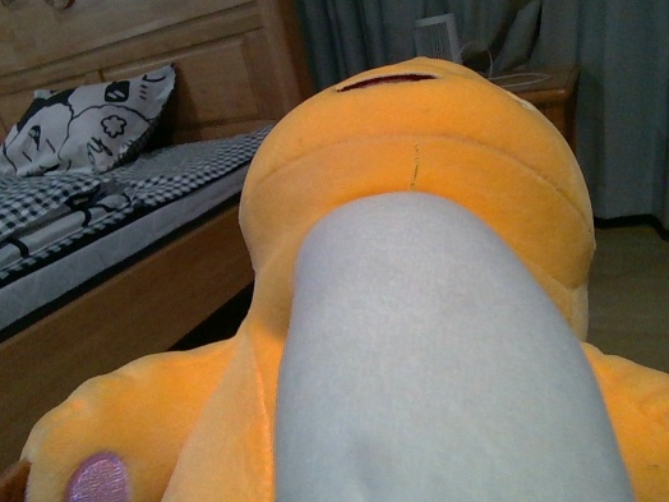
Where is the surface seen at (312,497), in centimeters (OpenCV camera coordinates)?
(-0.4, 3.9, 8.1)

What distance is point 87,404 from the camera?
4.68 inches

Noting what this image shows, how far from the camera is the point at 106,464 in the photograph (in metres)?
0.114

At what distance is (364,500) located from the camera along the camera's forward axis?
2.90 inches

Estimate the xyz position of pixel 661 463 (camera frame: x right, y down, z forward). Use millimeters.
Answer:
(60, 39, 91)

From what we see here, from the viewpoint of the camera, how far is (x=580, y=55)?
1.611 meters

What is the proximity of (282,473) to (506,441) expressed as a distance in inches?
1.54

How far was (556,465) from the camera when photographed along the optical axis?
74 mm

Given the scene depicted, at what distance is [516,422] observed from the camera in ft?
0.254

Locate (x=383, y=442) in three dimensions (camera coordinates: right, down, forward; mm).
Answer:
(7, 29, 78)

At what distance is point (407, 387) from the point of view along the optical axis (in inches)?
3.22

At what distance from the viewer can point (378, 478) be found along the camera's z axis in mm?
75

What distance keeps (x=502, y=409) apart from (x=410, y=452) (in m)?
0.016

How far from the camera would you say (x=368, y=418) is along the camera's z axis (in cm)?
8.1

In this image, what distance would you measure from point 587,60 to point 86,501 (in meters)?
1.863

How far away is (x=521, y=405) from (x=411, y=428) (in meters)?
0.018
